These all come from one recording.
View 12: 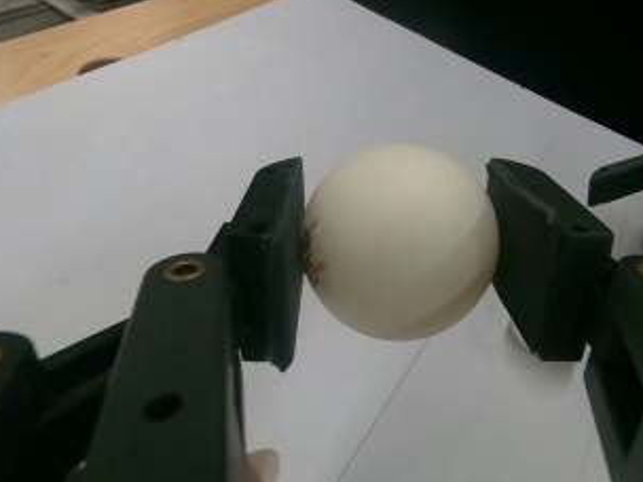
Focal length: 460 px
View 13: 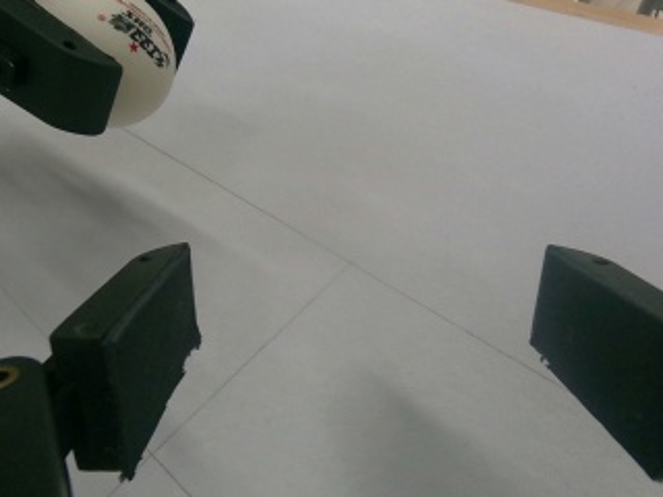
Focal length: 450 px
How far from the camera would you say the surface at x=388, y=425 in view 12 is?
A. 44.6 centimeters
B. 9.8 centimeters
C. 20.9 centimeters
C. 20.9 centimeters
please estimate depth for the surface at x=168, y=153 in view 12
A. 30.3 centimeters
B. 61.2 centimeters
A. 30.3 centimeters
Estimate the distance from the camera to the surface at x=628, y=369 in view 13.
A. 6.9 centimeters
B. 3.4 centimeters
A. 6.9 centimeters
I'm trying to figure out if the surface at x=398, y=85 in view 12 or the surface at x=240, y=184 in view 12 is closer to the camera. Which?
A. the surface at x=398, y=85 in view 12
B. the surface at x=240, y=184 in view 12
B. the surface at x=240, y=184 in view 12
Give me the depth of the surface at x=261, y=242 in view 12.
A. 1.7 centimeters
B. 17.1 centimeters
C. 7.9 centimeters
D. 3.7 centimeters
C. 7.9 centimeters
